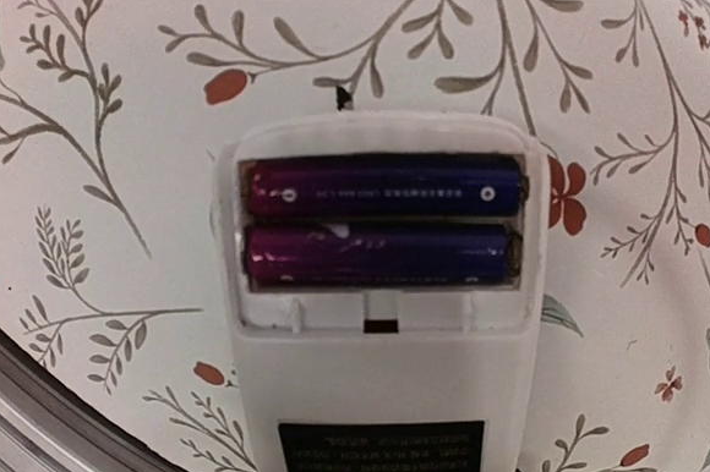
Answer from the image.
**wondering how long the battery at (354,186) is**
My estimate is 4.4 centimetres.

**what is distance between the dark label at (389,457) and the battery at (354,186)**
Around 4.9 centimetres.

**Depth estimate for the battery at (354,186), please.**
6.3 centimetres from the camera.

